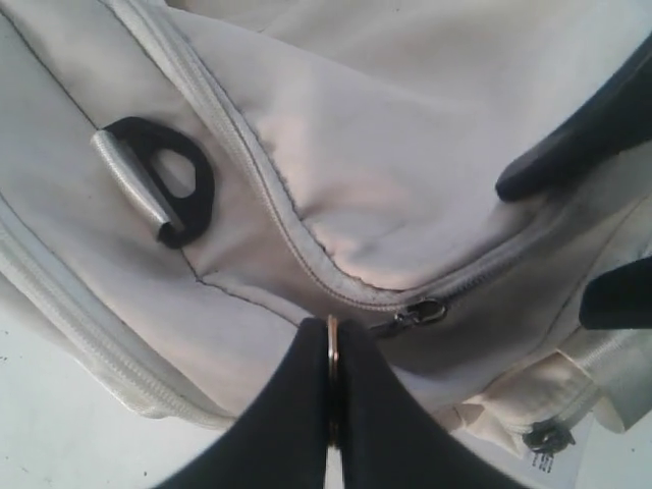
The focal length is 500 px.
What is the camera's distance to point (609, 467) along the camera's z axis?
0.831 feet

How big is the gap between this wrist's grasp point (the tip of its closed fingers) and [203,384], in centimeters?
4.0

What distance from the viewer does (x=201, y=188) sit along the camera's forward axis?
6.60 inches

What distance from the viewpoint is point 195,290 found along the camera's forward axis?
153 millimetres

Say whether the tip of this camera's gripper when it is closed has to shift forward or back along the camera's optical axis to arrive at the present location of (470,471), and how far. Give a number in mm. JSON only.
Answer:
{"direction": "back", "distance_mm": 57}

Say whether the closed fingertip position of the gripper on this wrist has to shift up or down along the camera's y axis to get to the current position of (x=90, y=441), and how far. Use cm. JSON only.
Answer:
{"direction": "down", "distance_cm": 10.0}

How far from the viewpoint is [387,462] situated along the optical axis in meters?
0.064

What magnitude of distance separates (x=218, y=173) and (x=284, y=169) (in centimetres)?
2.3

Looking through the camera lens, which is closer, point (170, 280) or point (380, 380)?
point (380, 380)

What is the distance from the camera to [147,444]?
30.0 cm

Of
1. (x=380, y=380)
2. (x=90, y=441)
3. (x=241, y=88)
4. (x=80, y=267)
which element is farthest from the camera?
(x=90, y=441)

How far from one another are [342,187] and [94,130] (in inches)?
3.43

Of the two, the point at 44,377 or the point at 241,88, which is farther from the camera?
the point at 44,377

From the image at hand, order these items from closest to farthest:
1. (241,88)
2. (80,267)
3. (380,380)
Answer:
(380,380) < (80,267) < (241,88)

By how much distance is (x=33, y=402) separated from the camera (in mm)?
313

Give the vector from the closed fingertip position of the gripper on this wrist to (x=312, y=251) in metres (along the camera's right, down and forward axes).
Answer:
(-0.006, -0.022, 0.044)

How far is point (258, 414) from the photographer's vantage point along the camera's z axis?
0.254 ft

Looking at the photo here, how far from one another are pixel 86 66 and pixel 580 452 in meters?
0.282

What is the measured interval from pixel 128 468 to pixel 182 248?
0.659 ft

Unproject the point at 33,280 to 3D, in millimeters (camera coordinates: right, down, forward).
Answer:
(-76, 15, 132)

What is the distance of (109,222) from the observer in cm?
15.8

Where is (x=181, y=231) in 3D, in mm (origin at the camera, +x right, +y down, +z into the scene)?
(-46, 3, 163)

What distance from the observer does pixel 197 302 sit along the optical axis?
0.485 feet

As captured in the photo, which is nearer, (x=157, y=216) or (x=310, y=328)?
(x=310, y=328)

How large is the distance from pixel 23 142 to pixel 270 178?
0.078 m

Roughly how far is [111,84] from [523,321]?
157 millimetres

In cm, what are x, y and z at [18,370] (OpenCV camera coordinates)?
(-19.2, 9.4, 31.9)
